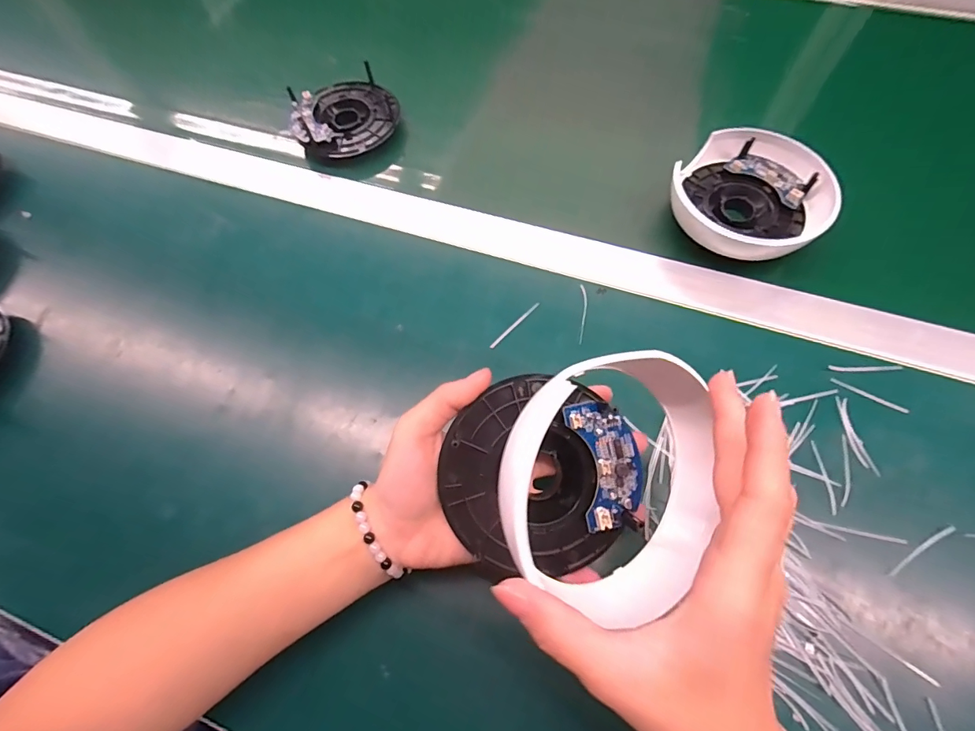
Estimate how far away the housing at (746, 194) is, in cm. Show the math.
Edge pixels: (671, 194), (841, 194)
True size ≈ 13.6 cm
Size in the image = 841 − 671 = 170 px
Focal length ≈ 440 px
Depth = focal length × true size ÷ size in the image = 440 × 13.6 ÷ 170 = 35.2 cm
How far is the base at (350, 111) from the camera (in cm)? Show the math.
Edge pixels: (291, 132), (396, 97)
True size ≈ 10.8 cm
Size in the image = √((396 − 291)² + (132 − 97)²) = 111 px
Depth = focal length × true size ÷ size in the image = 440 × 10.8 ÷ 111 = 42.8 cm
